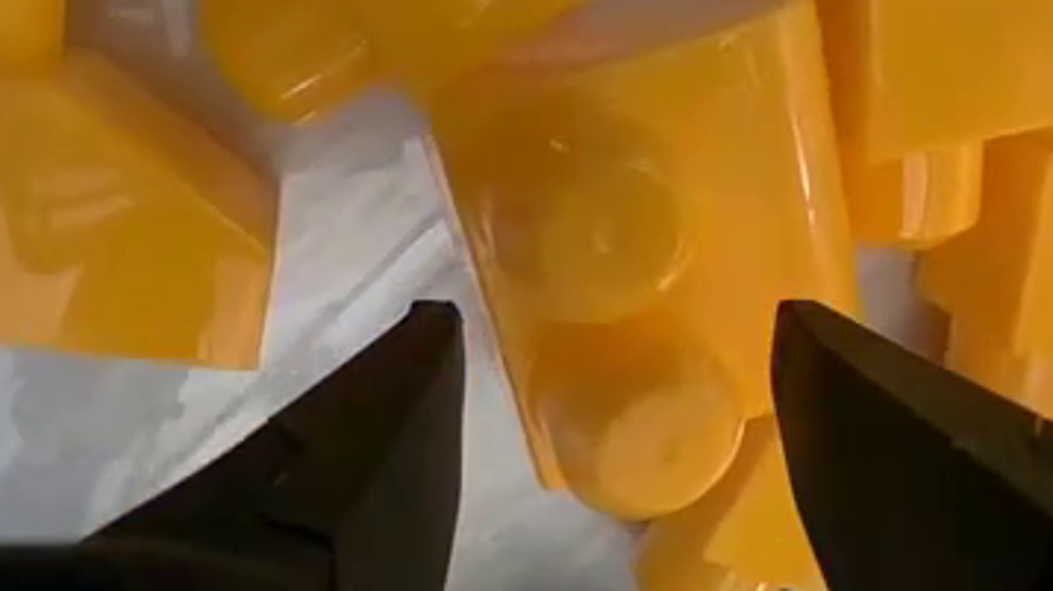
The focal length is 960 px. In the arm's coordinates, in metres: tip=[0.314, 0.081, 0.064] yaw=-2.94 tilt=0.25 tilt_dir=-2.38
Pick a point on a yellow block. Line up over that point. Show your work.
Yellow block: at (633, 224)
Where the gripper would land: (589, 328)
Error right in the picture ≈ 0.005 m
Error up in the picture ≈ 0.013 m
Picture right, in the arm's axes = (cos(yaw), sin(yaw)) = (cos(-2.94), sin(-2.94)) = (-0.980, -0.200)
Picture up, in the arm's axes = (-sin(yaw), cos(yaw)) = (0.200, -0.980)
Move = error right * picture right + error up * picture up = 0.005 * (-0.980, -0.200) + 0.013 * (0.200, -0.980) = (-0.002, -0.014) m
New position = tip + move = (0.314, 0.081) + (-0.002, -0.014) = (0.312, 0.067) m
Distance to move = sqrt((-0.002)^2 + (-0.014)^2) = 0.014 m
Already lined up (within 0.02 m)? 0.014 < 0.02, so yes
